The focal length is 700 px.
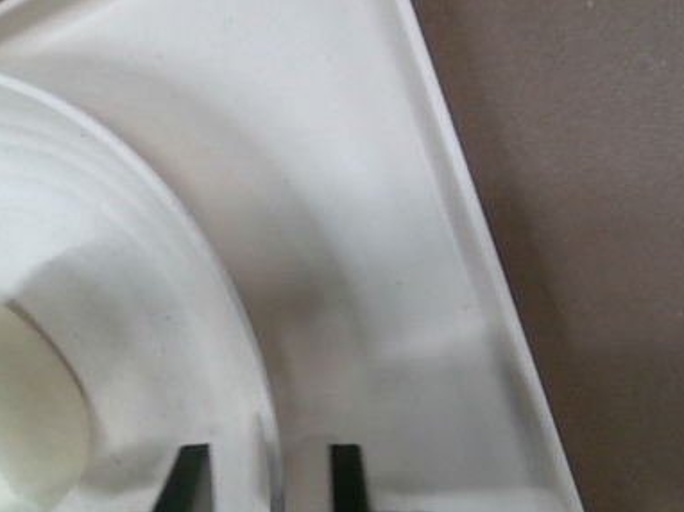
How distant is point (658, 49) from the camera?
0.146m

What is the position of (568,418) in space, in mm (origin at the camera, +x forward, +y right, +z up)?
(161, 51, -37)

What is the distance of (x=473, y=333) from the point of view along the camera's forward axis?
0.531ft

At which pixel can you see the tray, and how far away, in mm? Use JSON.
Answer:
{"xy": [310, 67], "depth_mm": 164}

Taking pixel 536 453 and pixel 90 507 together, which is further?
pixel 90 507

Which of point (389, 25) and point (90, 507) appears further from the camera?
point (90, 507)

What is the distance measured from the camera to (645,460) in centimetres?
15.7

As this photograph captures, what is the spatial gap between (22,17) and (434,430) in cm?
15.1

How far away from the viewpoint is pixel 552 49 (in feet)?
0.499

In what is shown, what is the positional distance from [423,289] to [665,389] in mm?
57

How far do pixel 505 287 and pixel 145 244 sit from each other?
0.087 metres

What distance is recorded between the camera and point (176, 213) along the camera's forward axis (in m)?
0.163

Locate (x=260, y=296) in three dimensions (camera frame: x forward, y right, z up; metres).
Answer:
(0.175, -0.021, -0.010)

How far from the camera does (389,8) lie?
156 millimetres

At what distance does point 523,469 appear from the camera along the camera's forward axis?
16.2 centimetres

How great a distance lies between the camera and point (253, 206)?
0.173m

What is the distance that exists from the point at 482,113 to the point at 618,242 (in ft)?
0.135

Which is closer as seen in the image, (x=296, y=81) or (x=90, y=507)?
(x=296, y=81)
